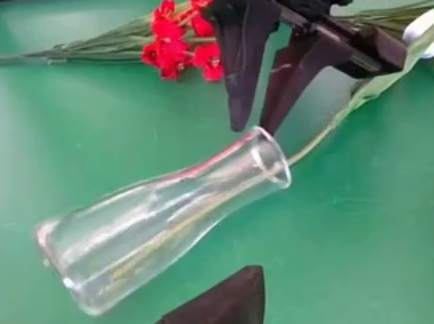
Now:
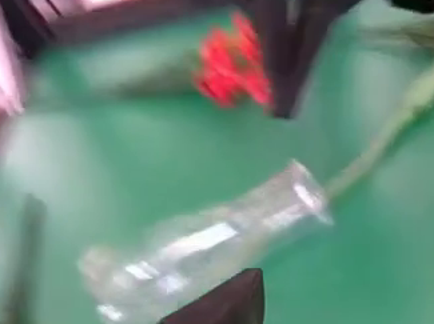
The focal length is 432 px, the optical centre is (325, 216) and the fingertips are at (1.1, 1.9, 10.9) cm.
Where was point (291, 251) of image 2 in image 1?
[242, 222]
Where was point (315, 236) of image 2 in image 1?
[267, 208]
